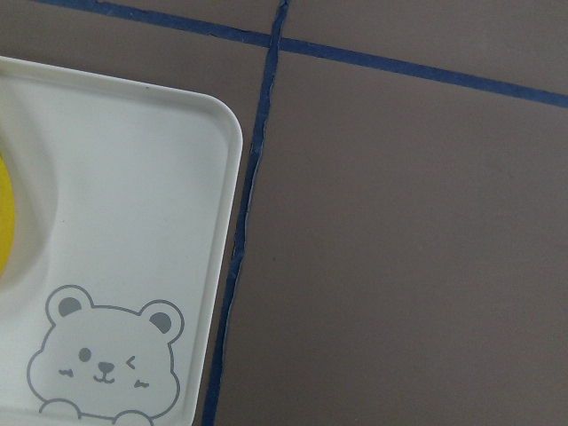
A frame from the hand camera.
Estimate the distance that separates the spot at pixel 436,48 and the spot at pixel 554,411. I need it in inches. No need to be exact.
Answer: The spot at pixel 436,48 and the spot at pixel 554,411 are 12 in apart.
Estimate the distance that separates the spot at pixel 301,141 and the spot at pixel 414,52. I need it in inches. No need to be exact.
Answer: The spot at pixel 301,141 and the spot at pixel 414,52 are 4 in apart.
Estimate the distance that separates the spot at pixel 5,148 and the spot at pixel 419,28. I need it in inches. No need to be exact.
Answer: The spot at pixel 5,148 and the spot at pixel 419,28 are 13 in apart.
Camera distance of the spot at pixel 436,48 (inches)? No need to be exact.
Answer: From the lens, the spot at pixel 436,48 is about 13 in away.
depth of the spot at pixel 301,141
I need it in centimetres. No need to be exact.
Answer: The spot at pixel 301,141 lies at roughly 32 cm from the camera.
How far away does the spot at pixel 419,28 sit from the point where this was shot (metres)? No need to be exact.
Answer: The spot at pixel 419,28 is at a depth of 0.32 m.
